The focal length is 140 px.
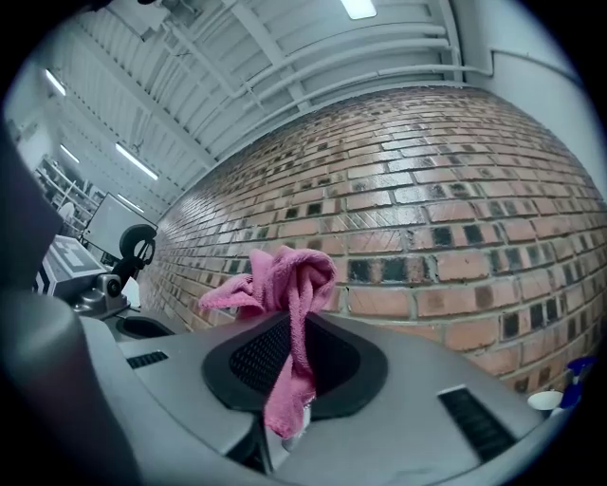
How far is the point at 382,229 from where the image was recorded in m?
0.289

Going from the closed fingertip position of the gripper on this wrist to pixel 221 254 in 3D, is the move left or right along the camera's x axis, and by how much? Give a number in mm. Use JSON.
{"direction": "left", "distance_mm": 309}

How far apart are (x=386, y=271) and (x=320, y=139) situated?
680mm

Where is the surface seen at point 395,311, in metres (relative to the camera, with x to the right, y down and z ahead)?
(0.166, 0.124, 0.208)

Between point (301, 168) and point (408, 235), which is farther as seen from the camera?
point (301, 168)

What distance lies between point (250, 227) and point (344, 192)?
348 millimetres

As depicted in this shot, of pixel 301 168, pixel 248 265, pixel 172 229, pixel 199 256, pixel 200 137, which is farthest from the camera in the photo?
pixel 200 137

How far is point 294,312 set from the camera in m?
0.106

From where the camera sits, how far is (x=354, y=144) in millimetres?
480

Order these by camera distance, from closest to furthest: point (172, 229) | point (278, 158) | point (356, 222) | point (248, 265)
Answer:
point (356, 222) → point (248, 265) → point (278, 158) → point (172, 229)

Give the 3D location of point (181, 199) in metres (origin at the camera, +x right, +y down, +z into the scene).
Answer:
(-1.978, -0.678, 1.928)

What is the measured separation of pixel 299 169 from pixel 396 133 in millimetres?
418

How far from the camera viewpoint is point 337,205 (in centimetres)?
37.8

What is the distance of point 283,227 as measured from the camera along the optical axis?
435 millimetres

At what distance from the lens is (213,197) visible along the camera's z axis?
0.933 meters

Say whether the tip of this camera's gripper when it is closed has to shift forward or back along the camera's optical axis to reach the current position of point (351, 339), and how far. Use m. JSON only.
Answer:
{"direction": "back", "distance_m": 0.040}

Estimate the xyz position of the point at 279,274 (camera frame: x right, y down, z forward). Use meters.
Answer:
(-0.017, 0.027, 0.110)

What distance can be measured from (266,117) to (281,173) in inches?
41.08

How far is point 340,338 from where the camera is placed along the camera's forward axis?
0.069 metres

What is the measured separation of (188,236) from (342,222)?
3.350ft

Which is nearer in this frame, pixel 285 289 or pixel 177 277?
pixel 285 289

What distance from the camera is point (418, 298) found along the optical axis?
0.652 ft

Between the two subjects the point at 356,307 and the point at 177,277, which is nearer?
the point at 356,307

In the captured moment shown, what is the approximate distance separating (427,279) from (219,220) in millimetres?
828

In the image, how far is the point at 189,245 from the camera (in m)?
0.763

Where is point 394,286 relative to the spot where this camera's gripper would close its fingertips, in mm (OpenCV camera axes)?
(178, 31, 123)

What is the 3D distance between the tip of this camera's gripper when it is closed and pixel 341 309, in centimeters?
18.8
